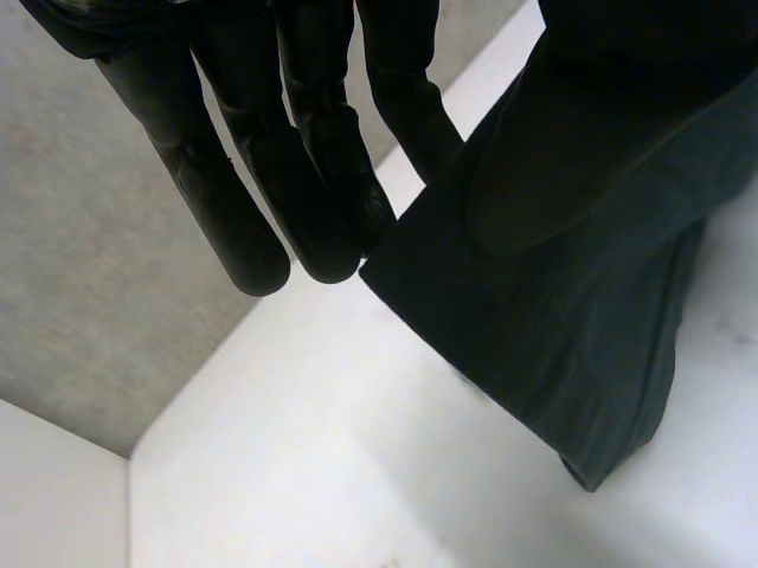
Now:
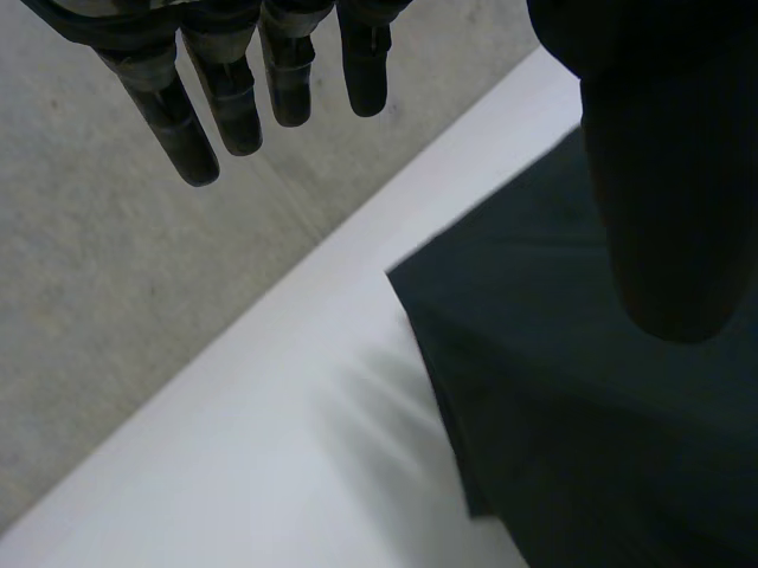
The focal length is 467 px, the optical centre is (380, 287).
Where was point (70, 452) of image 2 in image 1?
[177, 378]
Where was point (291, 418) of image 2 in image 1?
[343, 332]
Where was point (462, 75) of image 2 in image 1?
[439, 62]
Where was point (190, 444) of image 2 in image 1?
[273, 358]
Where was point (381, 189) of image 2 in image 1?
[381, 165]
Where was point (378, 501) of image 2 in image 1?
[402, 363]
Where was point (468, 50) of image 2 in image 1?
[443, 41]
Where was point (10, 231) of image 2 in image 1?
[121, 225]
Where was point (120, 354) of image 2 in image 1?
[203, 306]
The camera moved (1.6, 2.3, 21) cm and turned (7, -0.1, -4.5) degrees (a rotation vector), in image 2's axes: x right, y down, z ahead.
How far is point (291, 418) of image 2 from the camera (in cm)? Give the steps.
Same point in image 1: (343, 332)
Lens distortion: small
Without the rotation = (343, 332) rotated by (-7, 0.1, 4.5) degrees = (337, 387)
Shift in x = 337 - 291 = 46 px
Pixels from centre = 337 - 380 = -43 px
Depth = (focal length × move right - pixels from centre × move ahead) / shift = (467 × 1.6 - (-43) × 21) / 46 = (747.2 - (-903)) / 46 = 1650.2 / 46 = 35.9 cm
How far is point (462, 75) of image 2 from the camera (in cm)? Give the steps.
Same point in image 1: (439, 62)
Lens distortion: small
Without the rotation = (439, 62) rotated by (-7, 0.1, 4.5) degrees = (451, 134)
Shift in y = 134 - 75 = 59 px
Pixels from centre = 134 - 287 = -153 px
Depth = (focal length × move down - pixels from centre × move ahead) / shift = (467 × 2.3 - (-153) × 21) / 59 = (1074.1 - (-3213)) / 59 = 4287.1 / 59 = 72.7 cm
